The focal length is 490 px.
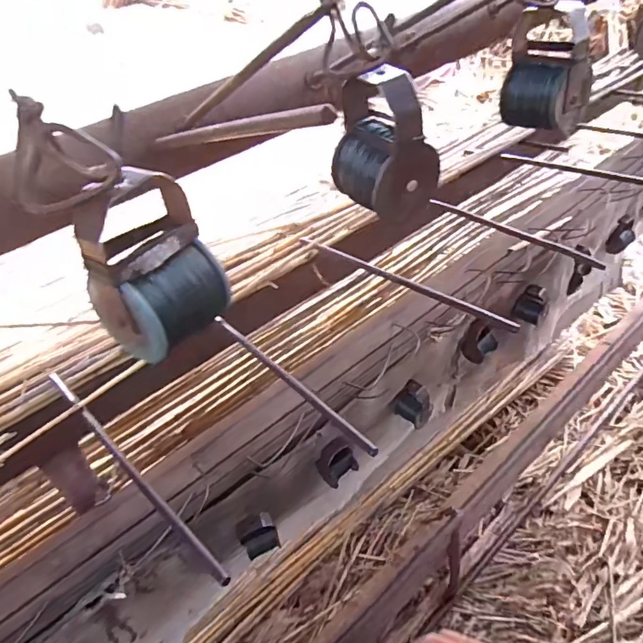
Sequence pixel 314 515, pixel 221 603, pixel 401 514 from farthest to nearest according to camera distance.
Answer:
pixel 401 514 → pixel 221 603 → pixel 314 515

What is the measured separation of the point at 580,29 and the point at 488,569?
111.3 centimetres

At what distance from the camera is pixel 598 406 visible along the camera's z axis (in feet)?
4.641

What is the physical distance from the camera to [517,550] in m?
1.110

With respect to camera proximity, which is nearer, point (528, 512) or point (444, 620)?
point (444, 620)

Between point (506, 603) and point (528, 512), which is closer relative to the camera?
point (506, 603)

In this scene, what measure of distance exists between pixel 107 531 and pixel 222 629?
2.083 feet

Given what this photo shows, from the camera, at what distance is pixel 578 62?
31.4 cm

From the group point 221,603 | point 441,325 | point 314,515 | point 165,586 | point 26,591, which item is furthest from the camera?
point 221,603

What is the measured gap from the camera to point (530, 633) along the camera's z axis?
3.102 ft

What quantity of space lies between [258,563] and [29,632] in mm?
629

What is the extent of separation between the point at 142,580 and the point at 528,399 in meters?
1.244

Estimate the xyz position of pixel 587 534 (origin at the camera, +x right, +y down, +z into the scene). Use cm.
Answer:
(59.4, 47.6, 109.2)

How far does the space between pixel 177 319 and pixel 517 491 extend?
119.8cm

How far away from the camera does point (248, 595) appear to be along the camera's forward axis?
1.009 metres

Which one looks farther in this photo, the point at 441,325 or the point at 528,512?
the point at 528,512

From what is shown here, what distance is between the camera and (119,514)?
495 mm

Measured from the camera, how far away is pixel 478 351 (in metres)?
0.797

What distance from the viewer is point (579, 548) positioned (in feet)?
3.486

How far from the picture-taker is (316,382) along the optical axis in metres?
0.610

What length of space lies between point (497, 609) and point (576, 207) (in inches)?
32.53

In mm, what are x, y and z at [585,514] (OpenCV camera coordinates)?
(619, 451, 1141)

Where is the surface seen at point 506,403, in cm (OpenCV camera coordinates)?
(54.8, 24.3, 144.3)
